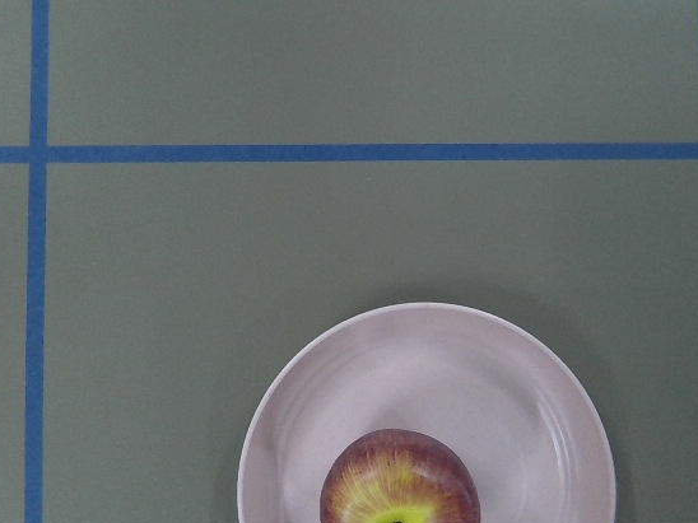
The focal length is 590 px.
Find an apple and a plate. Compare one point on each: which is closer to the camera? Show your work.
Apple: pixel (399, 493), depth ≈ 27.0 cm
Plate: pixel (447, 372), depth ≈ 34.0 cm
Comparison: 27.0 < 34.0
Answer: apple
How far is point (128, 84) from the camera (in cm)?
35.2
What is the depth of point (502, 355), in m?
0.333
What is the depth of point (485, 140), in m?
0.354
